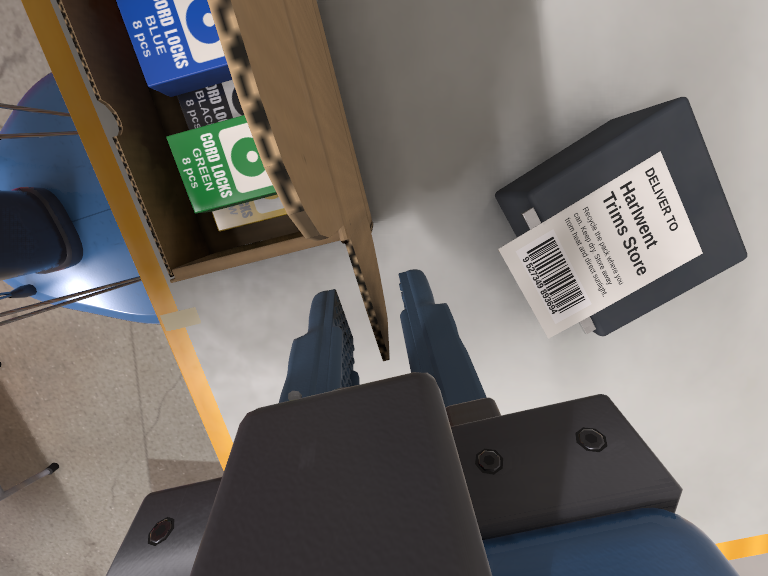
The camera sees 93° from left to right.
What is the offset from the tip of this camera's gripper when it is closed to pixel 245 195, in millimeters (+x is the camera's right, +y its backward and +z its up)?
(-92, -92, 72)

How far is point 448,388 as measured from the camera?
0.091 metres

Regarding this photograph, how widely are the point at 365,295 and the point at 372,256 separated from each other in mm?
68

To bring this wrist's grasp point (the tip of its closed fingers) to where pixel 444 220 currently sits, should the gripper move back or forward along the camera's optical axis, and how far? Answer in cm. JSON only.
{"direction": "forward", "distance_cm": 15.2}

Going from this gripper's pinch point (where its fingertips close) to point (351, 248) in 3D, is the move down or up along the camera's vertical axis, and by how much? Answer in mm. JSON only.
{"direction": "up", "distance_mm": 21}

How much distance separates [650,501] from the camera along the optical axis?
54 millimetres

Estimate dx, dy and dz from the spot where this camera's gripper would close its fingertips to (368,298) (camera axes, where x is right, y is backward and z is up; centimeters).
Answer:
(-0.2, 2.8, 0.5)

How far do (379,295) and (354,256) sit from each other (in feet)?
0.192

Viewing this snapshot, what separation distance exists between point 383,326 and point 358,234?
0.133 ft

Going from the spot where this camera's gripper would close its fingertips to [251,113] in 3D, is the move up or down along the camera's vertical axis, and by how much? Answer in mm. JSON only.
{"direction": "up", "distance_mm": 32}

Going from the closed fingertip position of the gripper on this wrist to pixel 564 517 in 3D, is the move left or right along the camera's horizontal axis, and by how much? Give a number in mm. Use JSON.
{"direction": "right", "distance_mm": 31}

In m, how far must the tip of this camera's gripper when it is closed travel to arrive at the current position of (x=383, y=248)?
0.163

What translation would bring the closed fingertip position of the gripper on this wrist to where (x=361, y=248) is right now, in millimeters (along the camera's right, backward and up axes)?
(-5, 17, 24)

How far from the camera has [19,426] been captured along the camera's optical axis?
4.010ft

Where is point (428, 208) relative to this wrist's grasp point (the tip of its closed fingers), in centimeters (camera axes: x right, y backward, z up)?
(4.2, -14.9, 7.6)

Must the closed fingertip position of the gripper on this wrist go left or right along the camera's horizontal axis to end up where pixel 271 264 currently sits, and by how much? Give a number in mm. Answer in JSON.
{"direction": "left", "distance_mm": 95}

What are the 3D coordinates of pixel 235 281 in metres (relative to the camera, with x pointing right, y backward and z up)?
(-0.132, -0.322, 0.006)

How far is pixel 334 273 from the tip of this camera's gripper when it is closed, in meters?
0.169

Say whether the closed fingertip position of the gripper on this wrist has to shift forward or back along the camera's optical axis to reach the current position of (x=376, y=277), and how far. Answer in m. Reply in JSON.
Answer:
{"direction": "forward", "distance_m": 0.028}

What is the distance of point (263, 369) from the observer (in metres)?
0.344
